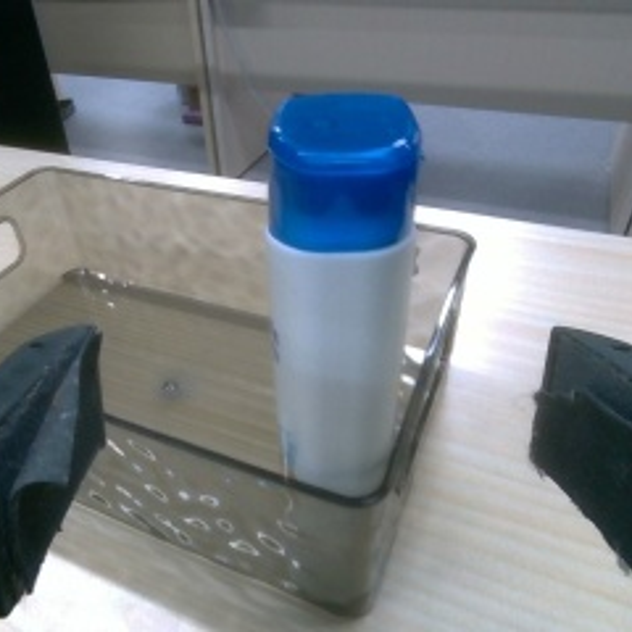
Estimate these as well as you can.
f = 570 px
**What's the camera depth reading for the bottle? Use mm. Return JSON.**
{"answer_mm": 115}

**In the real world, how wide is the bottle? Use mm. Return JSON.**
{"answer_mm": 30}

**What does the bottle measure lengthwise? Use mm. Return JSON.**
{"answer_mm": 106}

**In three-dimensional space, how far apart are the bottle at pixel x=346, y=138 and the box at pixel x=132, y=256? Use mm. Return JSON.**
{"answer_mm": 271}

